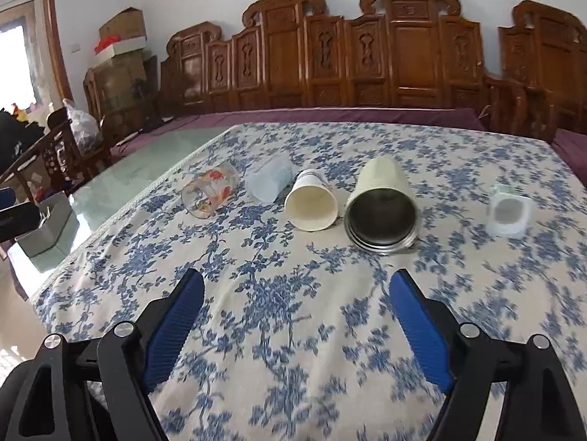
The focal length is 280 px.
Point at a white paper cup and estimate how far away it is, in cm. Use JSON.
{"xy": [312, 205], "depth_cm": 37.7}
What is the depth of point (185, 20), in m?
1.56
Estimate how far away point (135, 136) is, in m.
1.54
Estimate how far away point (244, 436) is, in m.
0.17
